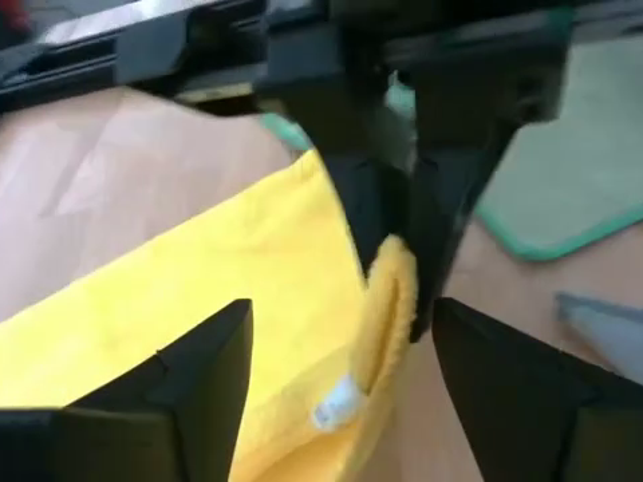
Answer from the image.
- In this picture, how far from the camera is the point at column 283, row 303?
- Roughly 206 millimetres.
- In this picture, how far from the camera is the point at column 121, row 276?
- Roughly 237 millimetres.
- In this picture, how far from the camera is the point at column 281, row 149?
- Roughly 279 millimetres.
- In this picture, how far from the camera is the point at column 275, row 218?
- Roughly 237 millimetres.
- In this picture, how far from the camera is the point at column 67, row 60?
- Roughly 416 millimetres.
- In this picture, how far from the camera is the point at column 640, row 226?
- Roughly 191 millimetres.
